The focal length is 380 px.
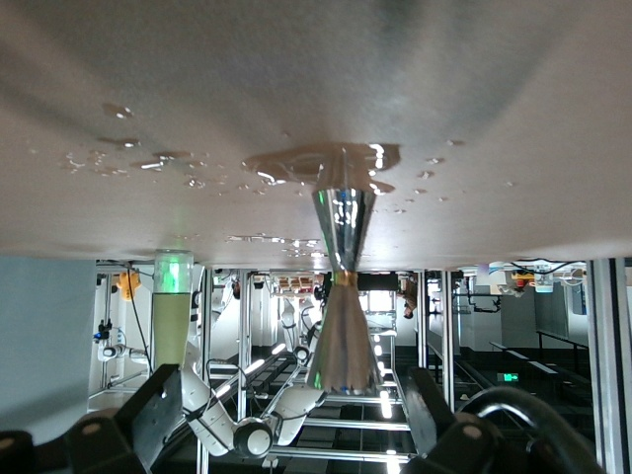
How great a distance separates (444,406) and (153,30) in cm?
13.1

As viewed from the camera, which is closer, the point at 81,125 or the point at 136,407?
the point at 136,407

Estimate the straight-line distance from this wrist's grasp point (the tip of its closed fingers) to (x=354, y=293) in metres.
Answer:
0.08

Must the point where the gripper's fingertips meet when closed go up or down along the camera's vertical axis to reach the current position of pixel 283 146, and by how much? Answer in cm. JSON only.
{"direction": "up", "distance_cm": 10.2}

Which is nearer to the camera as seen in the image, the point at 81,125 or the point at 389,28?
the point at 389,28

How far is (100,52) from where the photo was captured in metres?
0.09

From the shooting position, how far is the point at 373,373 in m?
0.22

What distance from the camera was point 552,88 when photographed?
11.1 cm

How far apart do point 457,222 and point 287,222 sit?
0.530ft

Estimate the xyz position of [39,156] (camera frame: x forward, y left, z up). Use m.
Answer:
(0.172, 0.127, 0.039)

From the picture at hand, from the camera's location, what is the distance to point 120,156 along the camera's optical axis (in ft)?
0.56

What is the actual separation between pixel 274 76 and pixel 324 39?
0.070 feet

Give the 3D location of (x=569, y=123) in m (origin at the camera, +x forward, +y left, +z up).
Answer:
(0.135, -0.089, 0.042)

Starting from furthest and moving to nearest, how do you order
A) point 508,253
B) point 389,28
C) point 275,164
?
point 508,253 → point 275,164 → point 389,28

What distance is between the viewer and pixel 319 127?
0.462 feet

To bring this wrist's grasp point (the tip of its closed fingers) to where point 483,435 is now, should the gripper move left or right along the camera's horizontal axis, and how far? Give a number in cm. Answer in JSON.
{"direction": "right", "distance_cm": 5.4}

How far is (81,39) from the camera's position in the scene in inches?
3.48

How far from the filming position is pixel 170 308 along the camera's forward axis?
0.73 meters

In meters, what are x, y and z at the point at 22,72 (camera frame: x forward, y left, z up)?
(0.103, 0.080, 0.046)

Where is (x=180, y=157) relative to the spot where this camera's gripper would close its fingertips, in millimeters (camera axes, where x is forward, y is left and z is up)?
(9, 53, 100)

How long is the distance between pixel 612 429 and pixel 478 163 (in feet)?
2.09

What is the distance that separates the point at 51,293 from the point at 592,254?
6.340ft

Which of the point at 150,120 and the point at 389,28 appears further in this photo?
the point at 150,120

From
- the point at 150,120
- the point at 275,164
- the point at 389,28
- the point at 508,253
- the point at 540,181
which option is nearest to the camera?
the point at 389,28

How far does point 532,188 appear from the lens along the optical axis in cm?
22.9

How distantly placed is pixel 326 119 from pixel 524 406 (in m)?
0.11

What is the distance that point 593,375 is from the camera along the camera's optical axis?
615 millimetres
